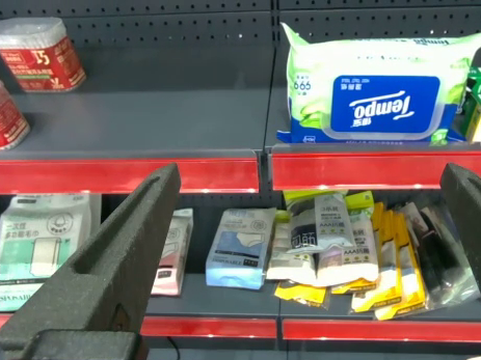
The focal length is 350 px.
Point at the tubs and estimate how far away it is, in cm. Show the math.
Pixel: (34, 52)
Opposite edges: (8, 67), (70, 40)
Span in the image = √((70 − 8)² + (67 − 40)²) = 68 px
Real span ≈ 8.7 cm
Distance from the camera = focal length × real span / span in the image = 350 × 8.7 / 68 = 44.8 cm
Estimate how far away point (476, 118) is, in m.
0.331
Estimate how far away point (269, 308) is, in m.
0.660
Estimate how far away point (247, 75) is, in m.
0.496
